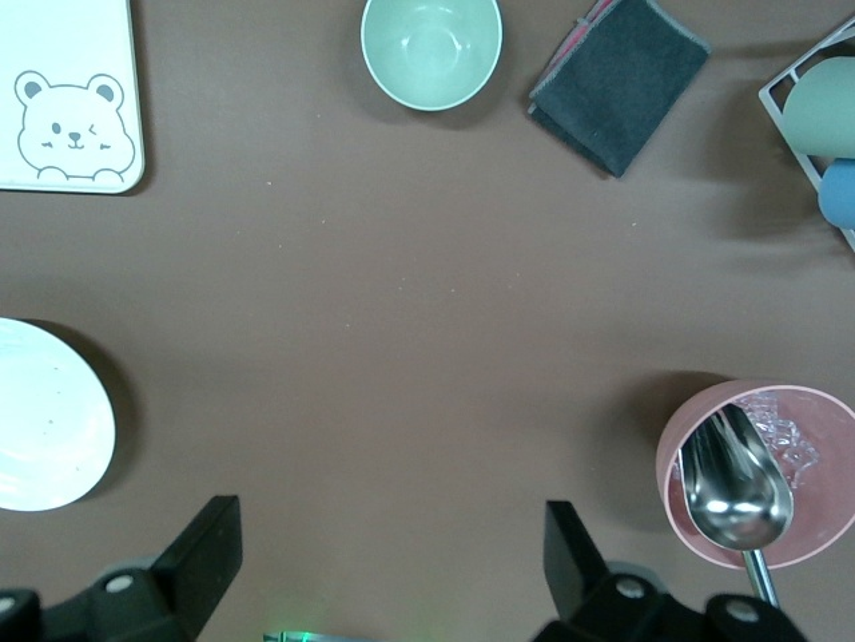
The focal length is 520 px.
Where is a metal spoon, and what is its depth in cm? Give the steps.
Position in the image: (735, 482)
Edges: (704, 534), (787, 484)
Apparent size = √((787 − 704)² + (534 − 484)²) = 97 px
Real size ≈ 9.6 cm
Distance = focal length × real size / apparent size = 520 × 9.6 / 97 = 51.5 cm
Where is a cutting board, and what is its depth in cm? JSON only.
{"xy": [70, 96], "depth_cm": 49.9}
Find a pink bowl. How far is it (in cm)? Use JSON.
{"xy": [823, 495], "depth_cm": 54.0}
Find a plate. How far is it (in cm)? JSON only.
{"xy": [58, 427], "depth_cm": 58.3}
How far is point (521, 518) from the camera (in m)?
0.615
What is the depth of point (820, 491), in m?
0.543
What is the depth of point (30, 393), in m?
0.574
